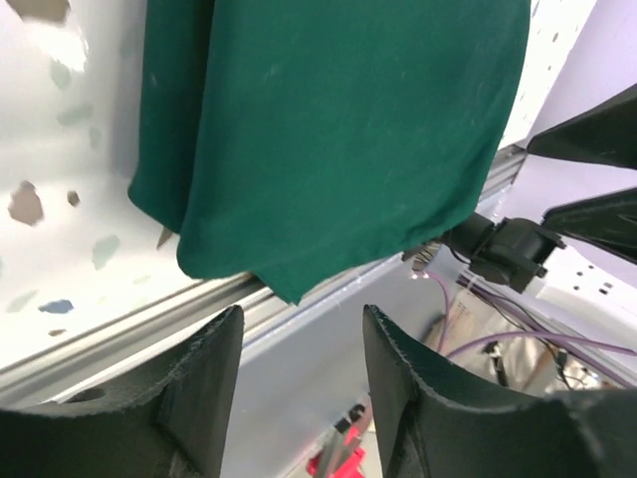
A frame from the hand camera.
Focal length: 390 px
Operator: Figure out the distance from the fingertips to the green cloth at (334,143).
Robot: From the end effector fingertips to the green cloth it is 0.095 metres.
